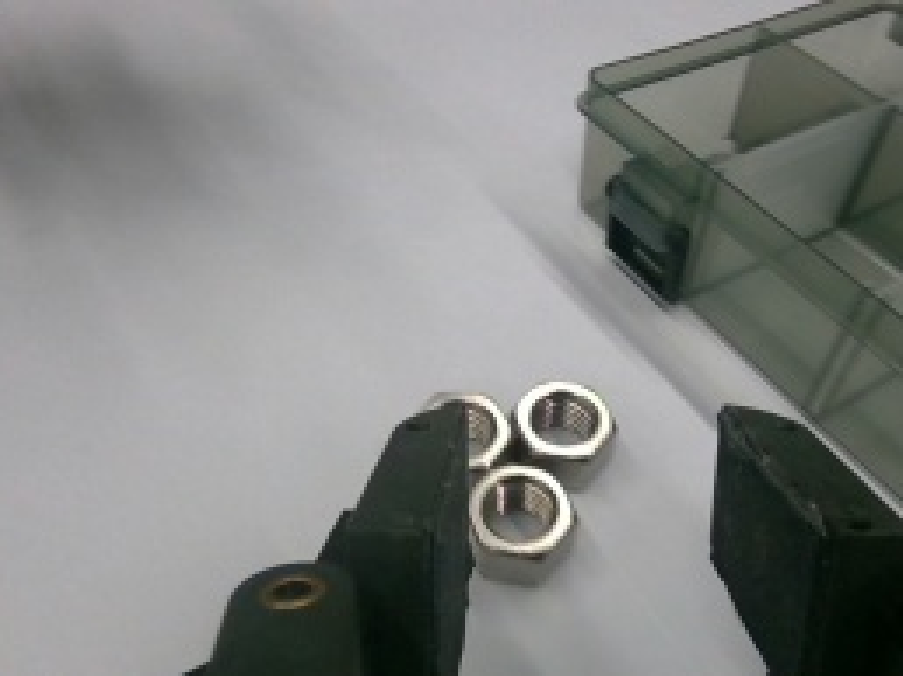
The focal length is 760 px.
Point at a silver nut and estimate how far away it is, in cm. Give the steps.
Pixel: (519, 499)
Edge pixels: (521, 467), (521, 583)
Span in the image = 583 - 467 = 116 px
Physical span ≈ 2.3 cm
Distance from the camera = focal length · physical span / span in the image = 760 · 2.3 / 116 = 15.1 cm
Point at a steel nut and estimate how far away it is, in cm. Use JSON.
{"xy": [488, 425], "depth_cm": 16.7}
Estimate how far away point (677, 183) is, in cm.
18.0
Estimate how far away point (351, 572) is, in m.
0.070
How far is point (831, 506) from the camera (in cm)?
7.5
